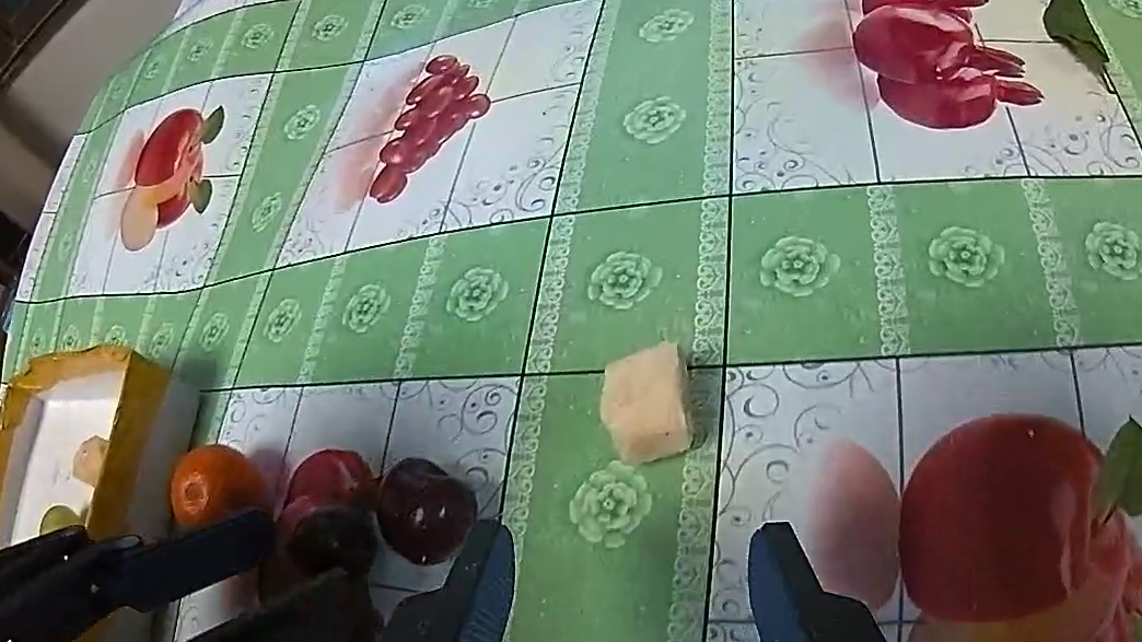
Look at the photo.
- Assuming x increases rightward, does the loose leaf have a smaller x-coordinate than the image's centre pixel?
- no
- If a divider were set up midway between the pale cube seen at (648, 403) and the plums, which compartment would the pale cube seen at (648, 403) end up in, from the camera's view: left or right?
- right
- If the loose leaf swapped spots with whatever lies at the centre of the frame, would the centre item head right or left?
- right
- Measuring horizontal pixel position from the image's left edge, is the pale cube seen at (648, 403) farther from that edge than the plums?
- yes
